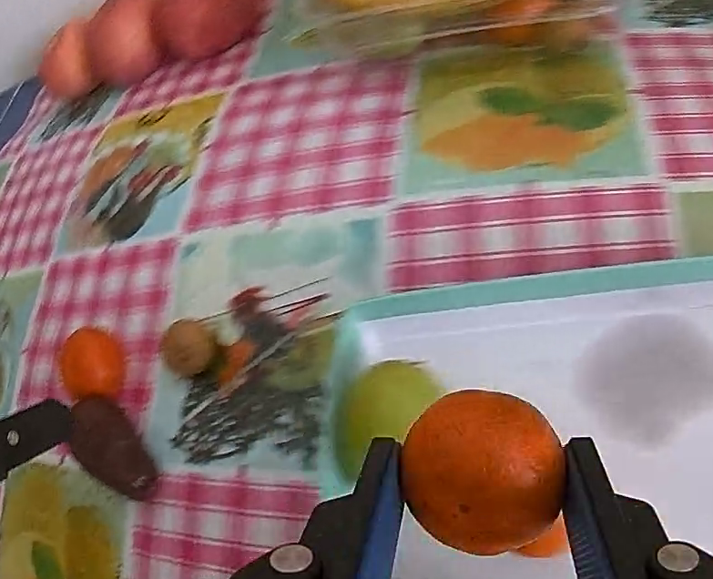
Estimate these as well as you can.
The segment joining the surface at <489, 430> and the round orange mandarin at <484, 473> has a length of 1 centimeter.
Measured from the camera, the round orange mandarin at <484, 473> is 10 centimeters away.
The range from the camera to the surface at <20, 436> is 18 centimeters.
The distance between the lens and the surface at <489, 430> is 11 centimeters.
